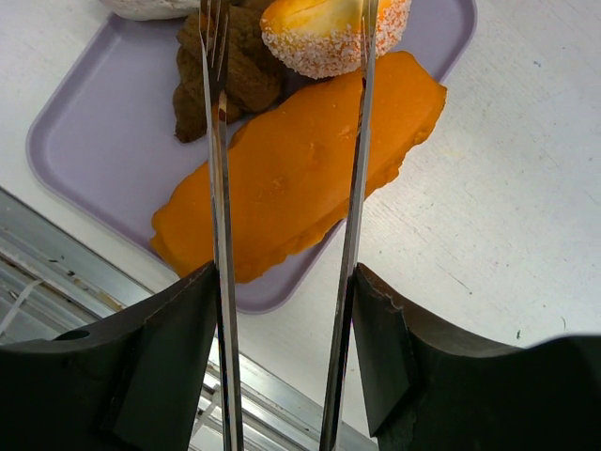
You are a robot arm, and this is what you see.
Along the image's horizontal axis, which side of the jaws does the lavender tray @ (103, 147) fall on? left
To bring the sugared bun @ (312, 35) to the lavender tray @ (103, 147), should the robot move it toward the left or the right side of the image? left
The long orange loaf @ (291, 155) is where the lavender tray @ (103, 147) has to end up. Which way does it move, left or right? right
